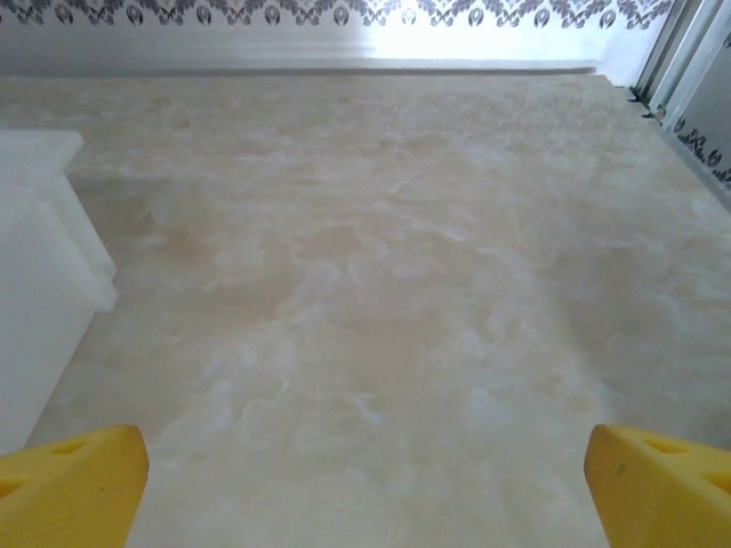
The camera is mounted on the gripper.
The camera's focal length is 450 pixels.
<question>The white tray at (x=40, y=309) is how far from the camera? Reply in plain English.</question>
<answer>The depth at the white tray at (x=40, y=309) is 17.6 cm.</answer>
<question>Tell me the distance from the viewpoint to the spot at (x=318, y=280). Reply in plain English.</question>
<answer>The estimated depth of the spot at (x=318, y=280) from the camera is 24.0 cm.</answer>
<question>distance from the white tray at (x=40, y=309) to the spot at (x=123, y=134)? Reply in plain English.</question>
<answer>distance from the white tray at (x=40, y=309) to the spot at (x=123, y=134) is roughly 20.5 cm</answer>
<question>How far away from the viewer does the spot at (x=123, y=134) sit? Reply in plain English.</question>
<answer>In camera coordinates, the spot at (x=123, y=134) has a depth of 33.3 cm.</answer>
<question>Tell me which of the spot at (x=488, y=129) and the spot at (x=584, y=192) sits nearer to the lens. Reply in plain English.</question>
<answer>Looking at the spot at (x=488, y=129) and the spot at (x=584, y=192), what sits nearer the lens is the spot at (x=584, y=192).</answer>
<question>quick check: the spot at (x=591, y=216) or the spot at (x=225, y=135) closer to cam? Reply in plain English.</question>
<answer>Measured from the camera, the closer of the spot at (x=591, y=216) and the spot at (x=225, y=135) is the spot at (x=591, y=216).</answer>
